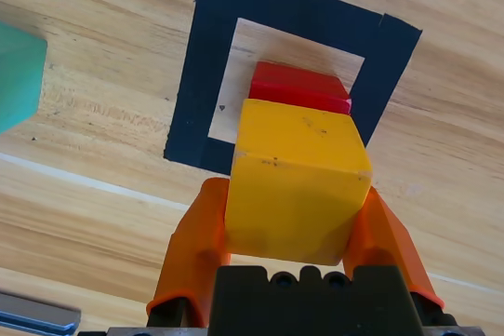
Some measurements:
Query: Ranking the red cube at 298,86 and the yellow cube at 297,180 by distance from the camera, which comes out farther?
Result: red cube
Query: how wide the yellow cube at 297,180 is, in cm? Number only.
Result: 4
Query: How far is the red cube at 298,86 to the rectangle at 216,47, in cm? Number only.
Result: 5
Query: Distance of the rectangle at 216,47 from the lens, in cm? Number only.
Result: 17
